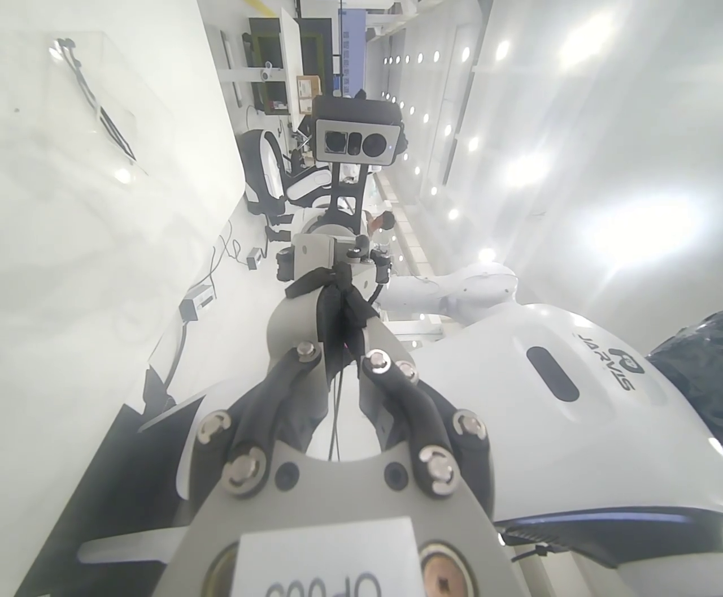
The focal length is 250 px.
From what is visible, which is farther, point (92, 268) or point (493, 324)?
point (493, 324)

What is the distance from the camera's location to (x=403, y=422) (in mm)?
73

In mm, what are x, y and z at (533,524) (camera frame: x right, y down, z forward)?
(196, 241, 266)

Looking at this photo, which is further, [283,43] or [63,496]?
[283,43]

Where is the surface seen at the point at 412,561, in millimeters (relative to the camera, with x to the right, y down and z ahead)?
(12, 48, 46)

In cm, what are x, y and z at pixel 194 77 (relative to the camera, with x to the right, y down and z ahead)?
(-25.9, -37.0, 42.6)

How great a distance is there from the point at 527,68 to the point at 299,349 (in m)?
5.769

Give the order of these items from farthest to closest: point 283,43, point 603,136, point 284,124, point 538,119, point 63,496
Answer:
1. point 538,119
2. point 603,136
3. point 284,124
4. point 283,43
5. point 63,496

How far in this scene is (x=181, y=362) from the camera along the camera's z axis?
129.6cm

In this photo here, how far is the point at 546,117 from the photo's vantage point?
12.071ft

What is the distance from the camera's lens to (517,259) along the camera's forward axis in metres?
4.553

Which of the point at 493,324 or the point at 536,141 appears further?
the point at 536,141

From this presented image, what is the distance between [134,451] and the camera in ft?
1.733

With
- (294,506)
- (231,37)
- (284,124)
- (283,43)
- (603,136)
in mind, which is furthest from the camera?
(603,136)

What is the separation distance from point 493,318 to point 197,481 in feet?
1.389

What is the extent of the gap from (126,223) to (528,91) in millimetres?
5543

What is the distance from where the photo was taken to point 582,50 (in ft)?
10.606

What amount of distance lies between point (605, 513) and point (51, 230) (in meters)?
0.550

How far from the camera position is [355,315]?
0.116m

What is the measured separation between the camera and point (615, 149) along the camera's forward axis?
10.407ft

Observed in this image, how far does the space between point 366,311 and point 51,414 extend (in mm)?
270

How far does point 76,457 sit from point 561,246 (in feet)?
17.054

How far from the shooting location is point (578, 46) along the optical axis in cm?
325.4
